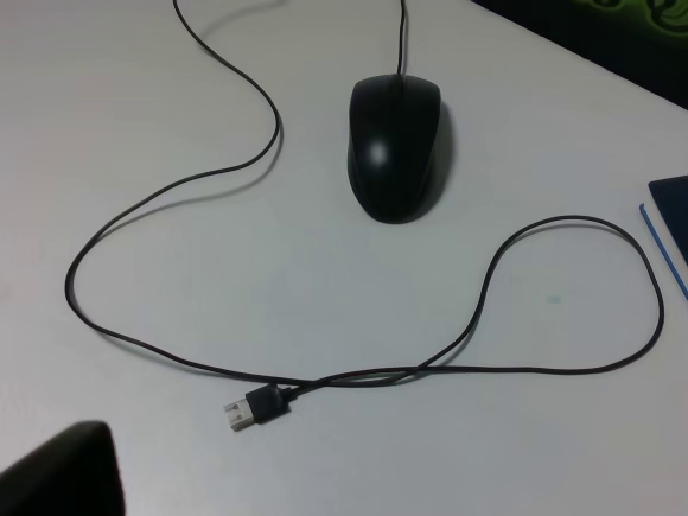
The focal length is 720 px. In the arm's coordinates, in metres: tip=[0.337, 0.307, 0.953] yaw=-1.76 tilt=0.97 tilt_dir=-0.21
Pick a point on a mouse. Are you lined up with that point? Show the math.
Mouse: pixel (397, 145)
Where the gripper would land if lowered vertically: below the image
Error right in the image ≈ 0.010 m
Error up in the image ≈ 0.246 m
Image right, in the arm's axes = (cos(yaw), sin(yaw)) = (cos(-1.76), sin(-1.76)) = (-0.188, -0.982)
Image up, in the arm's axes = (-sin(yaw), cos(yaw)) = (0.982, -0.188)
Move = error right × image right + error up × image up = 0.010 × (-0.188, -0.982) + 0.246 × (0.982, -0.188) = (0.240, -0.056) m
Target = tip + move = (0.337, 0.307) + (0.240, -0.056) = (0.577, 0.251) m
Length of the move = √(0.240² + (-0.056)²) = 0.246 m
Lined up (within 0.02 m)? 0.246 ≥ 0.02, so no
